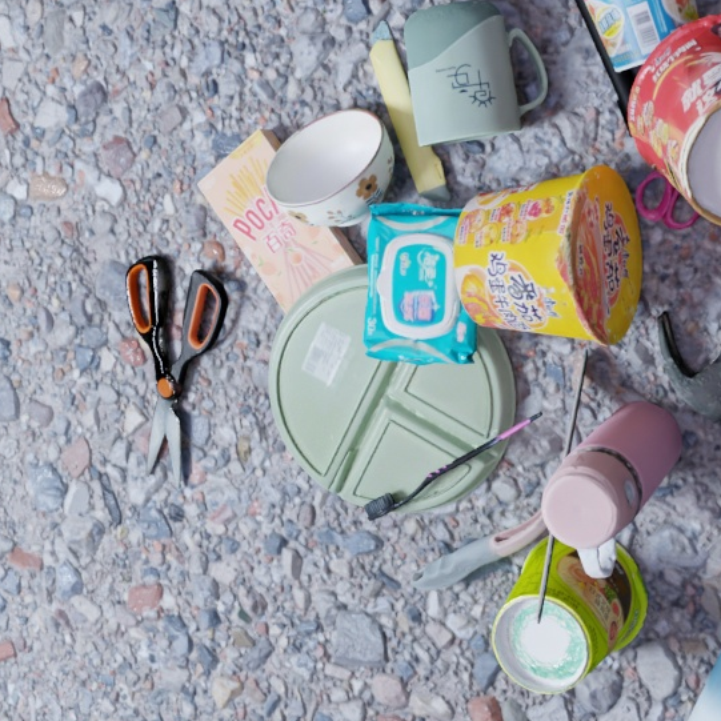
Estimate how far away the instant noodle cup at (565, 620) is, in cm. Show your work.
Edges: (494, 619), (646, 618)
Actual size across the line of sight ≈ 12.3 cm
Size in pixels = sqrt((646 - 494)^2 + (619 - 618)^2) = 152 px
Focal length ≈ 1220 px
Distance from the camera = focal length * actual size / size in pixels = 1220 * 12.3 / 152 = 98.7 cm
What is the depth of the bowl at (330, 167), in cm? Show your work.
Edges: (266, 173), (393, 173)
Actual size across the line of sight ≈ 10.8 cm
Size in pixels = 393 - 266 = 127 px
Distance from the camera = focal length * actual size / size in pixels = 1220 * 10.8 / 127 = 103.7 cm
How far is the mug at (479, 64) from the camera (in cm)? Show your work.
Edges: (406, 72), (547, 73)
Actual size across the line of sight ≈ 11.4 cm
Size in pixels = sqrt((547 - 406)^2 + (73 - 72)^2) = 141 px
Distance from the camera = focal length * actual size / size in pixels = 1220 * 11.4 / 141 = 98.6 cm
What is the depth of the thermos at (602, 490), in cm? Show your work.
Edges: (652, 403), (567, 546)
Actual size across the line of sight ≈ 12.5 cm
Size in pixels = sqrt((652 - 567)^2 + (546 - 403)^2) = 166 px
Distance from the camera = focal length * actual size / size in pixels = 1220 * 12.5 / 166 = 91.9 cm
